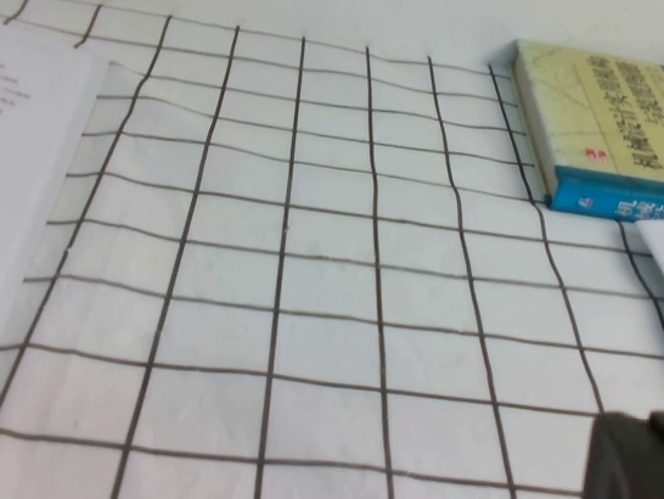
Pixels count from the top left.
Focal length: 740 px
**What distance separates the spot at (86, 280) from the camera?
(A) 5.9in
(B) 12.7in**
B

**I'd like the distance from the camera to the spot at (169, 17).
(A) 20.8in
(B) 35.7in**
A

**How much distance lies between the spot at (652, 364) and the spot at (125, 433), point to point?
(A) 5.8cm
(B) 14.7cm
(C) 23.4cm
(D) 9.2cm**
C

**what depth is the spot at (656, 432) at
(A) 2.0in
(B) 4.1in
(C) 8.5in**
B

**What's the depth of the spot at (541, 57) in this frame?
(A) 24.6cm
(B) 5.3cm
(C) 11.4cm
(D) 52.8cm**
D

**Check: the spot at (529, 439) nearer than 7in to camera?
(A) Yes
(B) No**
B

